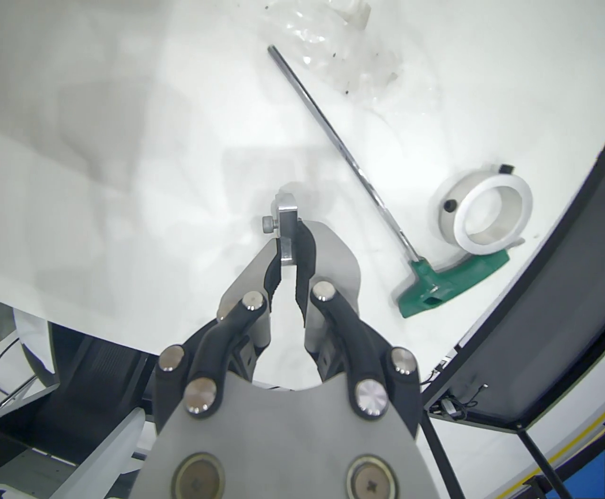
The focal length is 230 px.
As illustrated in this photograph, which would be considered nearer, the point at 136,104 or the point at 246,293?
the point at 246,293

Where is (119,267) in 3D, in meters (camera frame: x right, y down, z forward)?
(-0.128, 0.020, 0.161)

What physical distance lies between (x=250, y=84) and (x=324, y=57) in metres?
0.04

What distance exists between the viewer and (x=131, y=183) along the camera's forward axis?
5.39 inches

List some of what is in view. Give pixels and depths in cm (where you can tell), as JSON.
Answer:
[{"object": "green-handled hex key", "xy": [350, 155], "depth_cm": 12.9}, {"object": "white ring", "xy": [490, 213]}, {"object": "small metal block", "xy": [287, 221], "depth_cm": 12.3}]

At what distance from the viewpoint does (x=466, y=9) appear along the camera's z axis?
9.8 cm

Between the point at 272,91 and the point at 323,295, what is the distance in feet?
0.35

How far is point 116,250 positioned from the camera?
15.6cm

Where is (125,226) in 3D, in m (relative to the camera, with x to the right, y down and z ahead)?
(-0.113, -0.009, 0.148)

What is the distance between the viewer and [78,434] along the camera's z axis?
422 millimetres

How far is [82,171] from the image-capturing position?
134 mm

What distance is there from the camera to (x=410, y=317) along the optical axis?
0.586ft

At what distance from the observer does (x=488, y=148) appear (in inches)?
4.95

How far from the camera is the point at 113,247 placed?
15.5cm

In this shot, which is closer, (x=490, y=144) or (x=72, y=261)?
(x=490, y=144)

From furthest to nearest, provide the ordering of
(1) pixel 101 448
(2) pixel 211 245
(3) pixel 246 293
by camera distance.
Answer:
(1) pixel 101 448 → (2) pixel 211 245 → (3) pixel 246 293

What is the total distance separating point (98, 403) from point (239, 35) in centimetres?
70.0

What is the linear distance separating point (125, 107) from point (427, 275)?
0.21 m
